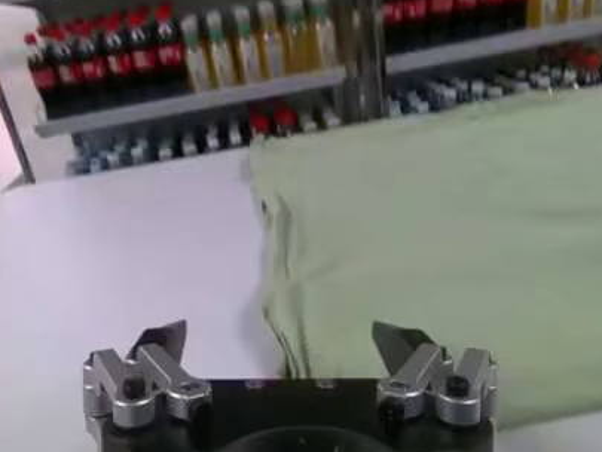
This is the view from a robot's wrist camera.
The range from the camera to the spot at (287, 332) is 29.5 cm.
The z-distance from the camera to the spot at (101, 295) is 36.0 cm.
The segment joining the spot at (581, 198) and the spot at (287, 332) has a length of 27.0 cm.
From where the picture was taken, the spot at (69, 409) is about 26.6 cm away.
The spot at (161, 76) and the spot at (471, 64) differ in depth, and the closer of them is the spot at (161, 76).
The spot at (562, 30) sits 142.8 cm from the camera.
